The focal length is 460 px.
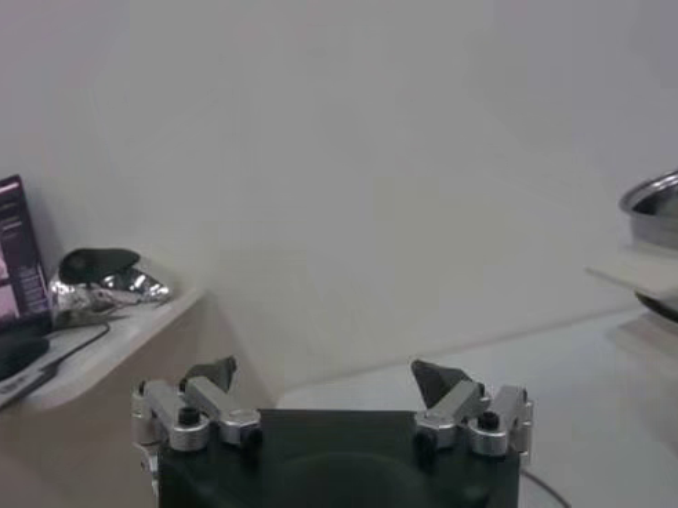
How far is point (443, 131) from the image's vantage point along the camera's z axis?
0.661m

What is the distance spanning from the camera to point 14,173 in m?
0.714

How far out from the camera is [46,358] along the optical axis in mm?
505

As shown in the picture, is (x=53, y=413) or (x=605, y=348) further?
(x=53, y=413)

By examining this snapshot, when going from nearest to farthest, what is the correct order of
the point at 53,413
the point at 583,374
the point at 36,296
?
the point at 583,374 < the point at 36,296 < the point at 53,413

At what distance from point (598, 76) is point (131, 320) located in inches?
27.78

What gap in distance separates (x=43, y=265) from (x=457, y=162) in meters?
0.663

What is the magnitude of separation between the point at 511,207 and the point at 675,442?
350 mm

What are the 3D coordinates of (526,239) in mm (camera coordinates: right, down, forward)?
(272, -21, 680)

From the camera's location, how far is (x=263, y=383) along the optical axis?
29.70 inches

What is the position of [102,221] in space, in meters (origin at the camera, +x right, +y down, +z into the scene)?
(-0.389, -0.053, 0.720)

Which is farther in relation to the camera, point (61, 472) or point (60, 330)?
point (61, 472)

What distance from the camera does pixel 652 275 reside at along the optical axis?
0.983ft

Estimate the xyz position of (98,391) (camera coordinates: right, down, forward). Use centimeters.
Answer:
(-43.3, 24.7, 78.4)

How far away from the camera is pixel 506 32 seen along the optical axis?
63.0cm

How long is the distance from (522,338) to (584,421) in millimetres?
217

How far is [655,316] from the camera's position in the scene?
0.354m

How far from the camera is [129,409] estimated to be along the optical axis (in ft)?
2.581

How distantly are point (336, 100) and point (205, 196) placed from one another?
24.8cm

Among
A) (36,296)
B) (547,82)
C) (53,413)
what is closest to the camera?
(547,82)

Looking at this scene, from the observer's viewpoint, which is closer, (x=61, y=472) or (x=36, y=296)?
(x=36, y=296)

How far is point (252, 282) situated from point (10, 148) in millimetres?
456

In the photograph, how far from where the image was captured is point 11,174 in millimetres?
715
